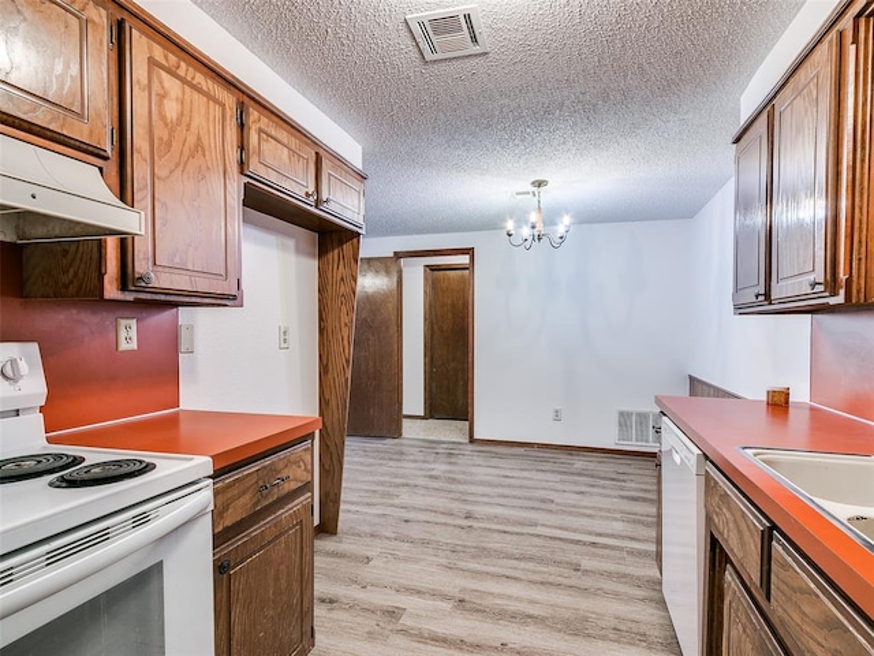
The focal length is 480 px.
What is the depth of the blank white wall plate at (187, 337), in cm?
187.8
